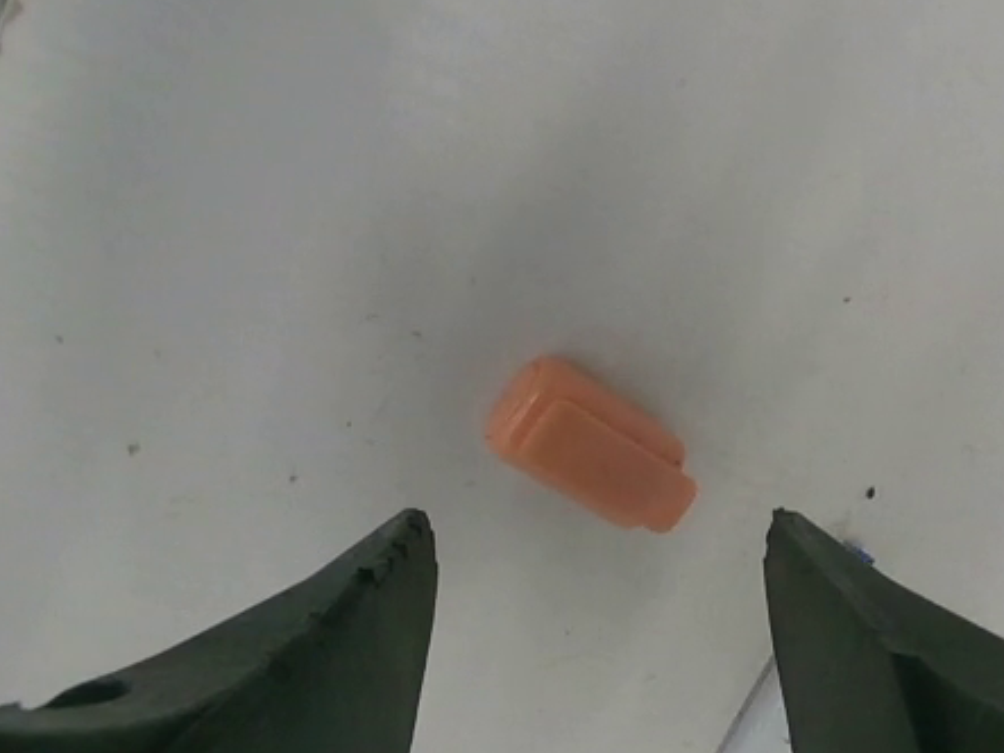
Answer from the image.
Comparing how far the white pen at (x=760, y=729) and the orange cap are from the camera, the nearer is the orange cap.
Measured along its longest side, the orange cap is about 1.8 inches.
